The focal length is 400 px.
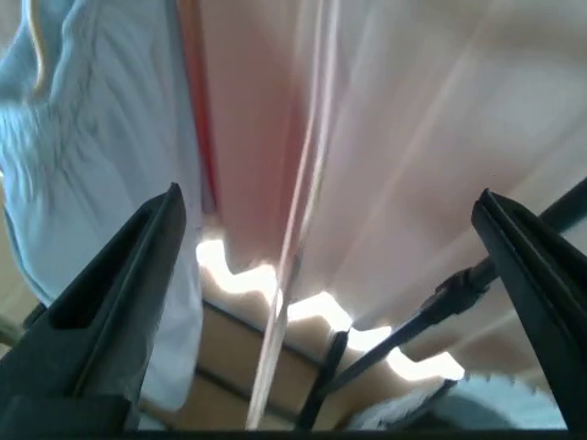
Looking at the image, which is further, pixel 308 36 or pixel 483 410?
pixel 483 410

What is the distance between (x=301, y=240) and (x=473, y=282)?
17.21 inches

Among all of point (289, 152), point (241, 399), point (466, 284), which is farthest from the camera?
point (241, 399)

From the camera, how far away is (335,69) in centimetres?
40.7

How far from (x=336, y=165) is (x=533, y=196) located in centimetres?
24.4

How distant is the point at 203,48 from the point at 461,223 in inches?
16.09

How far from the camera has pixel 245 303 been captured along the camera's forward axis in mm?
1090

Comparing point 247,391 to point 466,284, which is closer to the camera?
point 466,284

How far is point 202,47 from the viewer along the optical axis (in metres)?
0.441

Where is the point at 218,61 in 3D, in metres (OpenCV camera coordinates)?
(-0.085, -0.179, 0.453)

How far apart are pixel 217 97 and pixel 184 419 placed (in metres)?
0.806

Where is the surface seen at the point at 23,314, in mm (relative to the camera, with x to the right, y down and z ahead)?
(-698, 246, 1042)

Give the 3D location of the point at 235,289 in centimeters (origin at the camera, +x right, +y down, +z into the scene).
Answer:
(-15.9, 19.0, 110.2)

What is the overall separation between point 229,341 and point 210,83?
2.436ft

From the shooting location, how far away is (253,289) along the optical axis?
3.630 ft

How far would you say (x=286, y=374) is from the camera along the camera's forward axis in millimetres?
1034

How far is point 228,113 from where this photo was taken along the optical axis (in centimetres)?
52.4

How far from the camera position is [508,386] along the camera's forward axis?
68.9cm

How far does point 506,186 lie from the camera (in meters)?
0.468

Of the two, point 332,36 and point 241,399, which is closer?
point 332,36

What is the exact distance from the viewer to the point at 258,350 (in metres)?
1.052

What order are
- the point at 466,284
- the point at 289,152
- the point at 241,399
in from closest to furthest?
the point at 466,284
the point at 289,152
the point at 241,399

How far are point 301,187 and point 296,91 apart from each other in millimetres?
184
